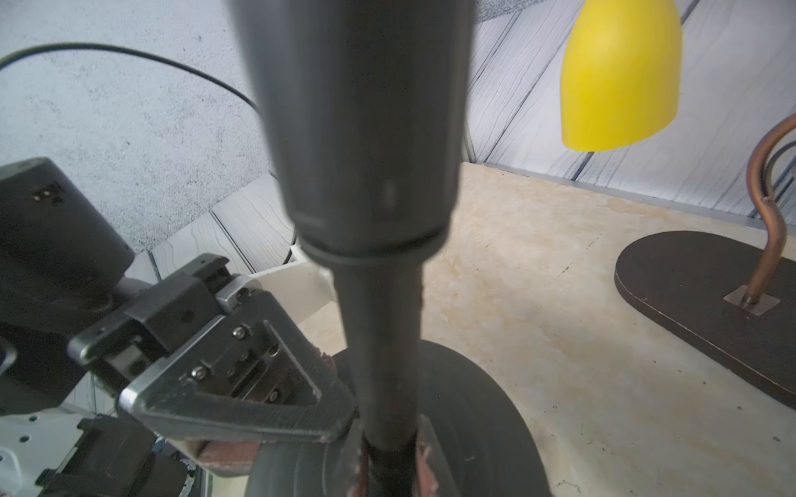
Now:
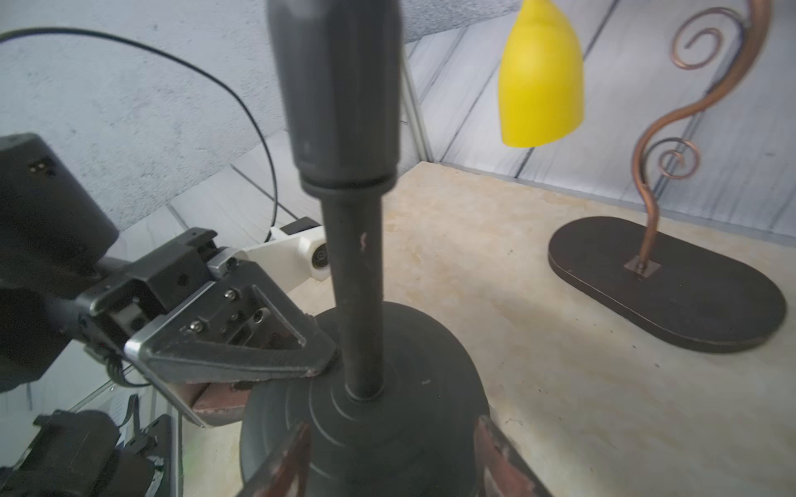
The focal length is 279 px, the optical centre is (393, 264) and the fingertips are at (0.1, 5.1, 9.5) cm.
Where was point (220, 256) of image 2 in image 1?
[231, 286]
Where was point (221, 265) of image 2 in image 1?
[231, 297]
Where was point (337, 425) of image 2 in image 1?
out of view
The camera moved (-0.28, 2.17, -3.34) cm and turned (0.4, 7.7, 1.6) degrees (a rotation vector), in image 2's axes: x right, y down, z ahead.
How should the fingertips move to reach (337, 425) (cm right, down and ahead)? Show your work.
Same point in image 1: out of view, so can't triangulate
Estimated depth ≈ 11.8 cm
Right of the camera ≈ -2.4 cm
Down from the camera ≈ 6.3 cm
Offset = (right, down, depth) − fingertips = (-2.4, 6.3, 11.8) − (0.1, 5.1, 9.5) = (-2.5, 1.2, 2.3) cm
Would closing now pinch that exact spot? no
